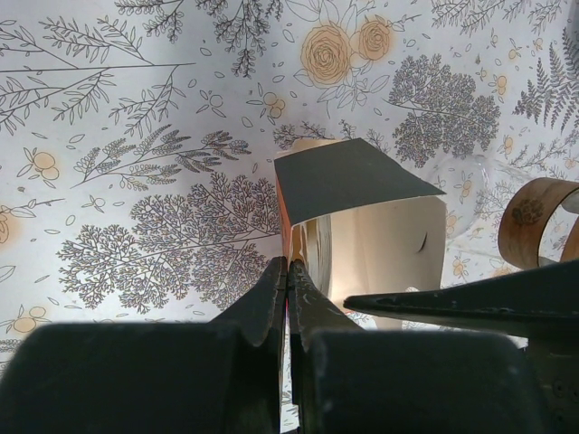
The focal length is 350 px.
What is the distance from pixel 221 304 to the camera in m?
0.272

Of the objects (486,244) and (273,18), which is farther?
(486,244)

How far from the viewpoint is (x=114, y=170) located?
216mm

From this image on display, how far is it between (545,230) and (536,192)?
2.9 cm

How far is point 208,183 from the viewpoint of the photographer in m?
0.241

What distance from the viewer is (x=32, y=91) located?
190 millimetres

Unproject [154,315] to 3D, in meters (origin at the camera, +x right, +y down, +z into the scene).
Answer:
(-0.099, 0.069, 0.254)

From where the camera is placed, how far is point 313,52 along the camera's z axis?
0.243 metres

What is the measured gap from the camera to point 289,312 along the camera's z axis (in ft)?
0.294

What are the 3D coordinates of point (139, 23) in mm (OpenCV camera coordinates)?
(-86, -113, 199)

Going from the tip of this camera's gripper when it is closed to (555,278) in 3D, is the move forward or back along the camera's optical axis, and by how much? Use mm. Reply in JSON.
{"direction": "back", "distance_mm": 49}

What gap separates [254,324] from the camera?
7.8cm

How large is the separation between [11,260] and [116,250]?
0.188ft

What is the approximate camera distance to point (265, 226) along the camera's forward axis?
26.7 cm

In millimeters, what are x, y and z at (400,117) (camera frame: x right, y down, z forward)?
(89, -84, 285)

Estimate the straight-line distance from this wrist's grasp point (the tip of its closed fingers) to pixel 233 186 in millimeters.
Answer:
115

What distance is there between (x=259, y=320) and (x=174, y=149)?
0.572ft

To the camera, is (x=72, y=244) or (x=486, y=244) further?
(x=486, y=244)

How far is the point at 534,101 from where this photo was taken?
0.339 meters

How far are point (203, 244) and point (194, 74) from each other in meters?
0.113

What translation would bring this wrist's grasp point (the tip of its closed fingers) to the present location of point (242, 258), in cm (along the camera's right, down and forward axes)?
(-3.5, 0.9, 11.8)

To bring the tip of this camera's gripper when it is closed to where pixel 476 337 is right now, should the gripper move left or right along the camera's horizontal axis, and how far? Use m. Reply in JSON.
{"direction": "right", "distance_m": 0.019}

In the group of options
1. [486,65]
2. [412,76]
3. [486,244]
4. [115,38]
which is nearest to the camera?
[115,38]

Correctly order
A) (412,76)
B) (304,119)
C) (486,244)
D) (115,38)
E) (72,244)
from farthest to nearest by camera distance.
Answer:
(486,244) > (412,76) > (304,119) > (72,244) > (115,38)

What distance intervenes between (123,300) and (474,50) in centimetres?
33.9

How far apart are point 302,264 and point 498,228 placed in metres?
0.320

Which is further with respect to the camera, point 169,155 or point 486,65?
point 486,65
